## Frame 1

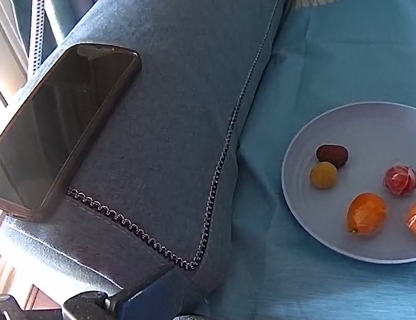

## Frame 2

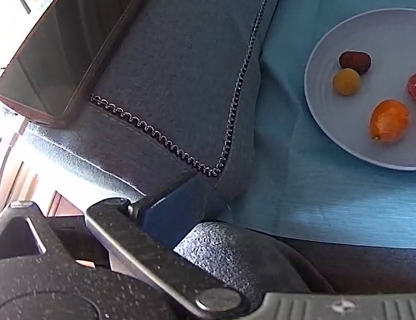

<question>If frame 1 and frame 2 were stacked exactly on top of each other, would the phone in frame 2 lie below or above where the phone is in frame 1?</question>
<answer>above</answer>
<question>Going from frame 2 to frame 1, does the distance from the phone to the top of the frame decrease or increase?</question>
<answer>increase</answer>
